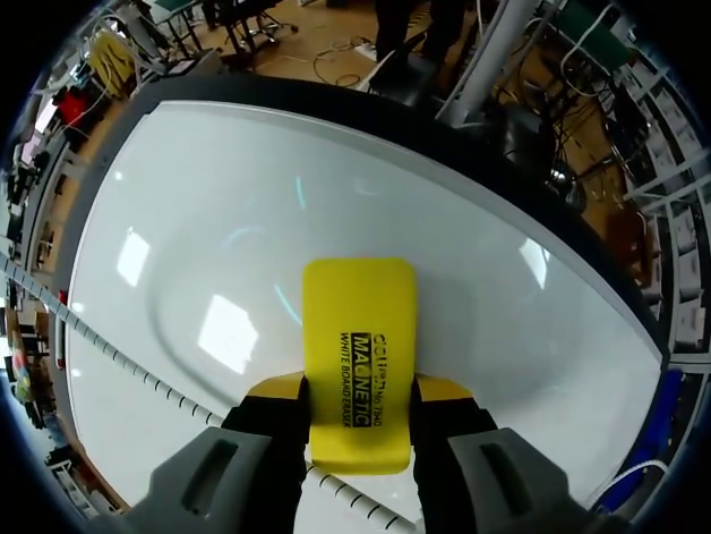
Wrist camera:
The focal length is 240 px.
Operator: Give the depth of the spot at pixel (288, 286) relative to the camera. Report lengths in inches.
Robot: It's roughly 5.0 in from the lens.
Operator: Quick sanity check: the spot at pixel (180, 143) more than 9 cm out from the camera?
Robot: Yes
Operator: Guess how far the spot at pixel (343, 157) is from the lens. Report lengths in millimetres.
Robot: The camera is 139 mm from the spot at pixel (343, 157).
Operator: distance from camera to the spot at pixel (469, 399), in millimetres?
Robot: The depth is 70 mm.
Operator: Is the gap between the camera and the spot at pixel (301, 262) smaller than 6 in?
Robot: Yes
